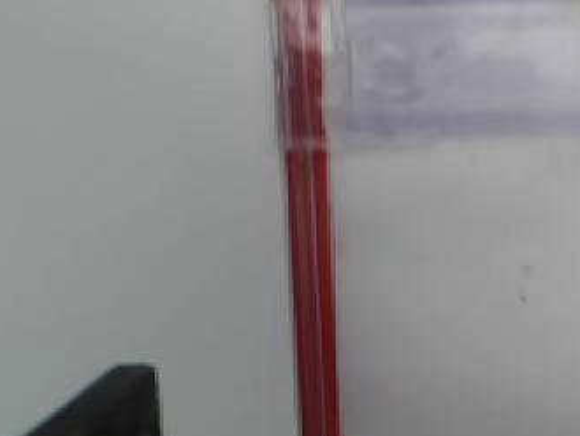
Prompt: Can the camera see the red strip right now? (yes/no)
Response: yes

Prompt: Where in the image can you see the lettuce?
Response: not in frame

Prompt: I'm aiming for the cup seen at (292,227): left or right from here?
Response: no cup in view

